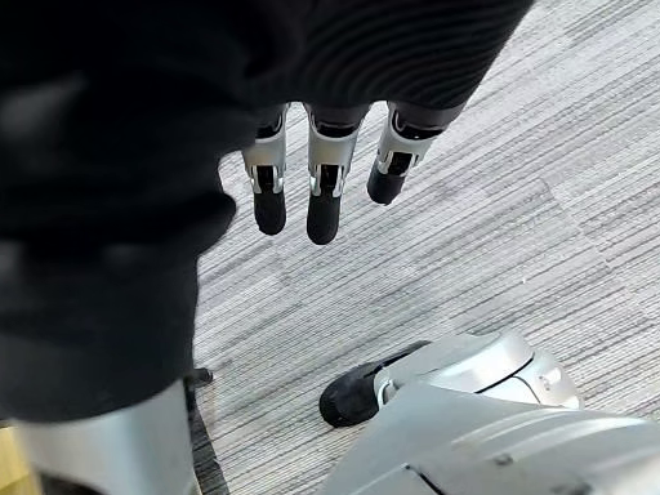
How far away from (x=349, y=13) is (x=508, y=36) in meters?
0.037

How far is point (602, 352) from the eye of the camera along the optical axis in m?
0.487

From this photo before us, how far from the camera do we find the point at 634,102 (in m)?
0.532

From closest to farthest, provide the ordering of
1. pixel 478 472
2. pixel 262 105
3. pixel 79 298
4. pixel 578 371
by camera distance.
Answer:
pixel 79 298, pixel 262 105, pixel 478 472, pixel 578 371

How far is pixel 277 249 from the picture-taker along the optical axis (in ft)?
1.918

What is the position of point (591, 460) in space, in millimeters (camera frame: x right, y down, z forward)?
(65, 53, 102)

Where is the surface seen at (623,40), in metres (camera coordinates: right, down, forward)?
(0.389, -0.276, 0.548)

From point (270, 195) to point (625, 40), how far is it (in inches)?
24.43

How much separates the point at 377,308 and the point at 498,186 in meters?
0.232

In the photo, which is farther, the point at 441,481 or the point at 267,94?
the point at 441,481

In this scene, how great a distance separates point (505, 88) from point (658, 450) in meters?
0.565

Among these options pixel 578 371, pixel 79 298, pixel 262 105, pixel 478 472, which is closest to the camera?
pixel 79 298

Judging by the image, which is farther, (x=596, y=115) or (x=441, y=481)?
(x=596, y=115)

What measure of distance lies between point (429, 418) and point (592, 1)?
653 millimetres

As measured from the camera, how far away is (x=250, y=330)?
0.569 metres

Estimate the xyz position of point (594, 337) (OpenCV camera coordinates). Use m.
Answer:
(0.314, 0.107, 0.491)

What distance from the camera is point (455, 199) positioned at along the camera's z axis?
0.552 meters

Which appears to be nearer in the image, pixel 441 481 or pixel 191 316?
pixel 191 316

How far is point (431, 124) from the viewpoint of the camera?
0.121 m

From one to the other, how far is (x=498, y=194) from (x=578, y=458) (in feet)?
1.586

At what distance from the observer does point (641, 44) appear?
1.782 ft

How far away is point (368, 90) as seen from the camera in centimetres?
8.3

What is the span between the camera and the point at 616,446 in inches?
4.13
